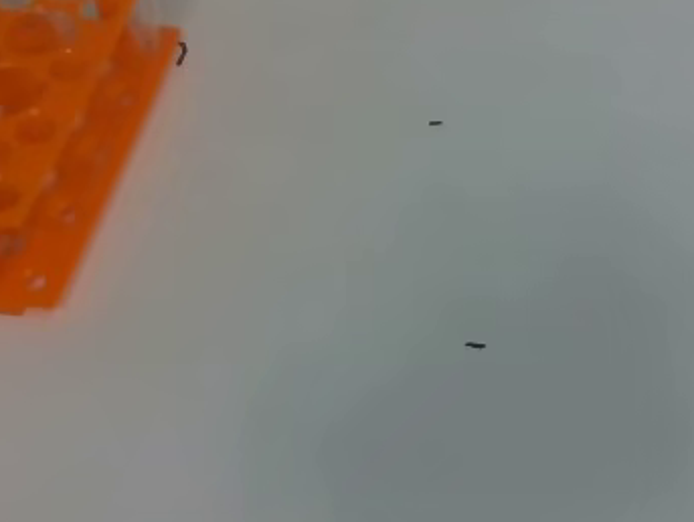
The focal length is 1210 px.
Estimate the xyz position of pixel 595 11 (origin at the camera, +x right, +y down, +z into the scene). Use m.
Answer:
(0.124, -0.124, 0.608)

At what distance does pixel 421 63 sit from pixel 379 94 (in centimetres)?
2.9

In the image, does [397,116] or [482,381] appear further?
[397,116]

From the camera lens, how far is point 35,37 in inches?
21.18

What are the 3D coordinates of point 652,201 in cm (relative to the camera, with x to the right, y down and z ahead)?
(13.0, -2.6, 51.5)

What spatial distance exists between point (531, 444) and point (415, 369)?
0.056 metres

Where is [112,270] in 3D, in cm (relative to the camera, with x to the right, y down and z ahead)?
(-9.7, 0.4, 52.0)

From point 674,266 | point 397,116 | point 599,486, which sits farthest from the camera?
point 397,116

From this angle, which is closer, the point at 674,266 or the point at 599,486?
the point at 599,486

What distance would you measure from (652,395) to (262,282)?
6.53 inches

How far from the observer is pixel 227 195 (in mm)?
545

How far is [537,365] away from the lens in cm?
46.2

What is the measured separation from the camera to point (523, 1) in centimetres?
61.9

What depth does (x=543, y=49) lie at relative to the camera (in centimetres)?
59.1

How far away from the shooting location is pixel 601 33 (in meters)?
0.595

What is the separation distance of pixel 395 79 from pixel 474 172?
0.246 feet

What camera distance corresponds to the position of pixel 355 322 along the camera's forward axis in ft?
1.598

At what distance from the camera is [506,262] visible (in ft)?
1.641

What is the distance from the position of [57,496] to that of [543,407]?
0.179 m

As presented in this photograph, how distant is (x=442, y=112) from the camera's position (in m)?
0.568

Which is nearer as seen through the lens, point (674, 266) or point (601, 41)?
point (674, 266)

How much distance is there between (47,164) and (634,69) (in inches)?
10.63

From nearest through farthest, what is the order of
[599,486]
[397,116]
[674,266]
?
[599,486]
[674,266]
[397,116]
